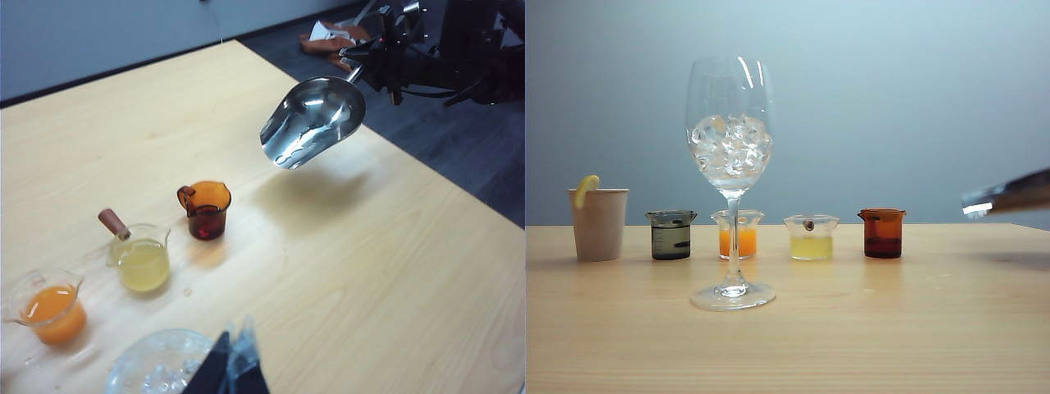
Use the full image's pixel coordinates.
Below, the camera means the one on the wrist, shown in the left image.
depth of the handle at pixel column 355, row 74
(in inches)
Its depth is about 23.2 in.
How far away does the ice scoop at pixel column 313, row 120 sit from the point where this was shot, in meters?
Around 0.534 m.
